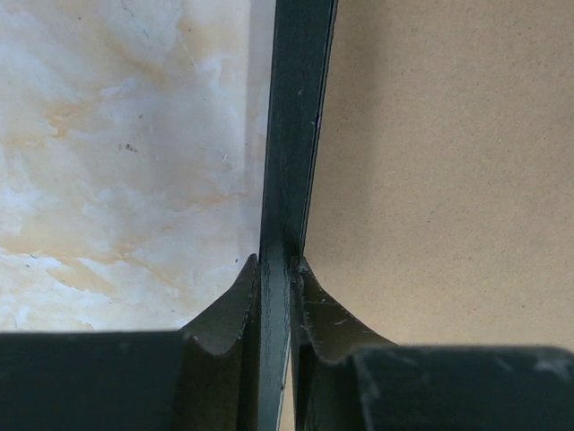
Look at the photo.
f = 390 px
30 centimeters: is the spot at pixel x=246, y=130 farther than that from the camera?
No
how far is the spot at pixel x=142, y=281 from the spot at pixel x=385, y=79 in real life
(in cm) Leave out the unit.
12.8
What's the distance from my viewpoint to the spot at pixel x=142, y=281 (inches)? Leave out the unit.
6.7
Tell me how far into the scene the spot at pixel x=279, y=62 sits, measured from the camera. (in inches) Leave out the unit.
4.8
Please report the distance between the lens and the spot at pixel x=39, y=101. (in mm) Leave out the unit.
128
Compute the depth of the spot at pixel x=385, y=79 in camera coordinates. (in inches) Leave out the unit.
5.0
